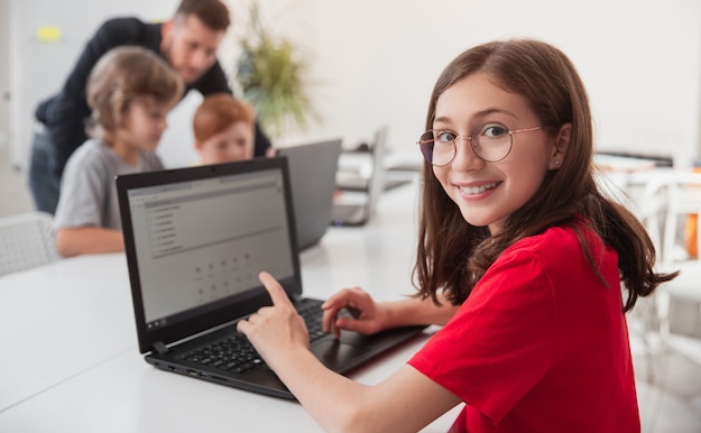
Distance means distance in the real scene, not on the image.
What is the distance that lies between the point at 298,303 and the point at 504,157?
619 mm

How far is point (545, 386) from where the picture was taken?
88cm

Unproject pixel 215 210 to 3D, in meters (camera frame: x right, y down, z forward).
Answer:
(-0.24, -0.01, 1.29)

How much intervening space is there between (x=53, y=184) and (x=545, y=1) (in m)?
3.04

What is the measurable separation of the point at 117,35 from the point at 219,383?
85.4 inches

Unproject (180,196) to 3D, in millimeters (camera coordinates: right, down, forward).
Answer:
(-284, -33, 1228)

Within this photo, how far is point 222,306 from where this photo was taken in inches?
50.4

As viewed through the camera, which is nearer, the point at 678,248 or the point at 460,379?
the point at 460,379

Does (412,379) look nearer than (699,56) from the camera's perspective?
Yes

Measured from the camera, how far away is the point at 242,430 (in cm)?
94

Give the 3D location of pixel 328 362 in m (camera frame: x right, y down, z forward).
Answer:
(-0.03, 0.23, 1.14)

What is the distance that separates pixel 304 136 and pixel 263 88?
529 millimetres

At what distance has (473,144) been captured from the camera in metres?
0.97

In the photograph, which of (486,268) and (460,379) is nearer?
(460,379)

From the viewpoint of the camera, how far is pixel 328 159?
2043 millimetres

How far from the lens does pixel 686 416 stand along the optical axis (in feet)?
7.81

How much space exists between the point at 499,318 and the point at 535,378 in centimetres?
9

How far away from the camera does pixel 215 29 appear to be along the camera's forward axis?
2.80 meters

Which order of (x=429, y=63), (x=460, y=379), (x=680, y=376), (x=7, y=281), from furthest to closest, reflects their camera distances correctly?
1. (x=429, y=63)
2. (x=680, y=376)
3. (x=7, y=281)
4. (x=460, y=379)

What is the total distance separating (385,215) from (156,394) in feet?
5.08

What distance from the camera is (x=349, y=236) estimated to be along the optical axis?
87.2 inches

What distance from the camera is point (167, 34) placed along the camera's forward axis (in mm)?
2955

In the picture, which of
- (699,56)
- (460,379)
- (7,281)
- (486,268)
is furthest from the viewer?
(699,56)
